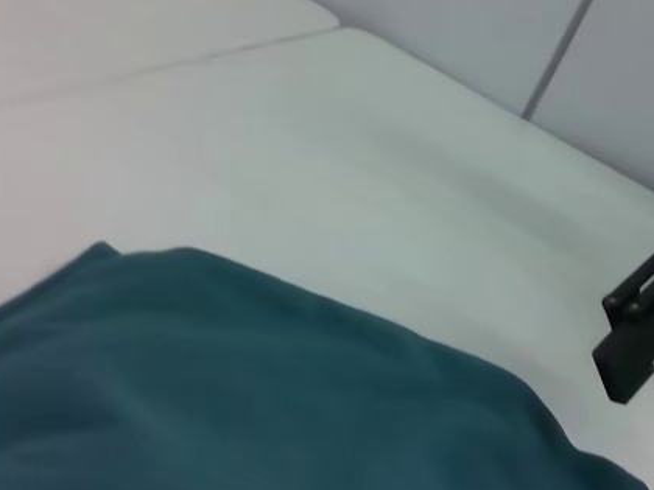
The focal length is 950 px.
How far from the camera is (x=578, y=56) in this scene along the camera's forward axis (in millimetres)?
764

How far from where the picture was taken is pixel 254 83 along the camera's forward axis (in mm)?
647

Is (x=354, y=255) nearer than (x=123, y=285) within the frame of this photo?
No

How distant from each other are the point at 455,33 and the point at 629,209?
215 mm

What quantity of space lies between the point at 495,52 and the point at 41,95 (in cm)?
41.2

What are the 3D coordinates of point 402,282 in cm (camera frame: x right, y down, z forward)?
(4.0, 2.0, 49.9)

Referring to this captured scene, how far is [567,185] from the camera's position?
2.321 ft

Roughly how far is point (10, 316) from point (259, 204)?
180 mm

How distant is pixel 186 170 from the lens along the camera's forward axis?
1.678 ft

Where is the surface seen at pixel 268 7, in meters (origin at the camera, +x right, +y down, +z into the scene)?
(-0.048, -0.198, 0.787)

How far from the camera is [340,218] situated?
1.744ft

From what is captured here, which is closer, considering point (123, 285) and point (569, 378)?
point (123, 285)

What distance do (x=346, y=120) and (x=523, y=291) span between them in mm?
188

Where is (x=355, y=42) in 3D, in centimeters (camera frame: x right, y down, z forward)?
(2.4, -17.1, 79.8)

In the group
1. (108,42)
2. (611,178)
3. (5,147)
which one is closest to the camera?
(5,147)

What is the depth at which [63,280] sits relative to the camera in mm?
384

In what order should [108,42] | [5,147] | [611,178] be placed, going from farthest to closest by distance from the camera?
[611,178]
[108,42]
[5,147]

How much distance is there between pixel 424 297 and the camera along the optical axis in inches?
19.47

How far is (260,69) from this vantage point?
0.672 meters

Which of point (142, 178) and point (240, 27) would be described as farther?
point (240, 27)

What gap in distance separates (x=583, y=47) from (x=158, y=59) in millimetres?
349

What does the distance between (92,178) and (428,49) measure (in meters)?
0.426

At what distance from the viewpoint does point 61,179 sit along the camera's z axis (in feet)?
1.509
